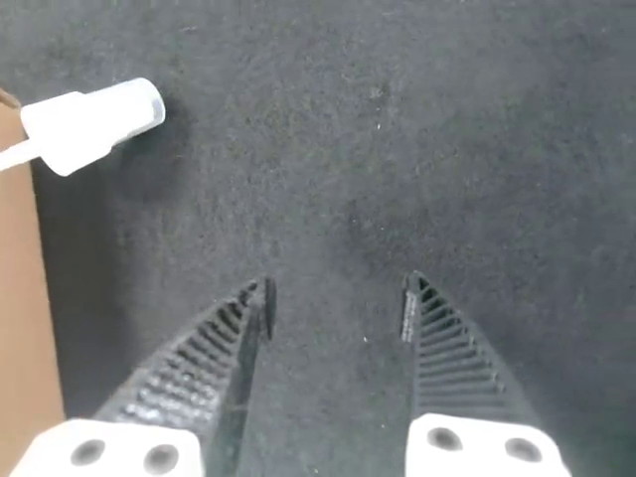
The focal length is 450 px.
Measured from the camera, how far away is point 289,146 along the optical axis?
18.6 centimetres

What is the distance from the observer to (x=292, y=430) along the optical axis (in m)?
0.17

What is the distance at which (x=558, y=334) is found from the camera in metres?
0.17

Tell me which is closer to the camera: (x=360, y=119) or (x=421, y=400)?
(x=421, y=400)

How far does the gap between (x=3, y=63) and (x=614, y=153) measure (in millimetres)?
261

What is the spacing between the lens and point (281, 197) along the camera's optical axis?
0.18 meters

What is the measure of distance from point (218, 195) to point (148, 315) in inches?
2.21

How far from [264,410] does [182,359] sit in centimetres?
9.0

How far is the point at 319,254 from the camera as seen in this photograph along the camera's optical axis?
18.1 centimetres

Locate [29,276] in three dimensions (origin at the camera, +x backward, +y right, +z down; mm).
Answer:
(-177, -117, 15)

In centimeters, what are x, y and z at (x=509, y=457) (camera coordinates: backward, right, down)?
(-7.4, 3.0, 3.6)

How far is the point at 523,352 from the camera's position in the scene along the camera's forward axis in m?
0.17

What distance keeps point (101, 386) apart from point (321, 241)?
0.345 ft

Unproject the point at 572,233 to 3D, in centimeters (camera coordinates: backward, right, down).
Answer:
(-17.5, 9.6, -0.2)

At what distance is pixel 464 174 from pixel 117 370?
16.0 cm

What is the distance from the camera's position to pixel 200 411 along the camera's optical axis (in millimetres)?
84

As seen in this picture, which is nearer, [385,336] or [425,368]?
[425,368]

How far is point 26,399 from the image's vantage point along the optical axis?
6.54 inches

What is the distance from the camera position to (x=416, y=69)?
18.7 centimetres

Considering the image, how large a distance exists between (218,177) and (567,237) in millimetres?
142

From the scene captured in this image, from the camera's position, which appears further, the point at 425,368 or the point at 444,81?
the point at 444,81
